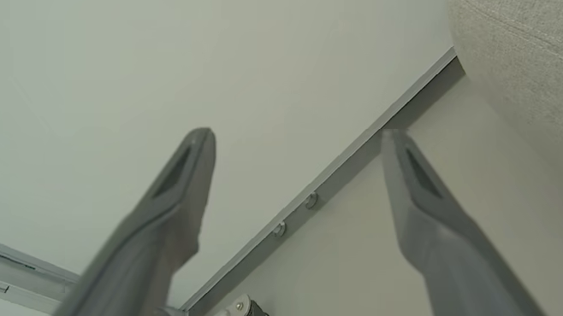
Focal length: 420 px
- the spot at pixel (88, 102) depth from viewpoint (cm): 68.4
- the spot at pixel (399, 295) depth from viewpoint (cm): 67.0
- the spot at pixel (151, 253) depth from viewpoint (cm): 7.9
- the spot at pixel (136, 3) depth from viewpoint (cm): 60.4
- the spot at pixel (185, 0) depth from viewpoint (cm): 61.1
- the spot at pixel (259, 306) depth from viewpoint (cm): 85.2
- range to the spot at pixel (512, 198) (cm): 59.3
- straight-line distance the spot at pixel (151, 253) to the spot at pixel (185, 0) (cm): 60.2
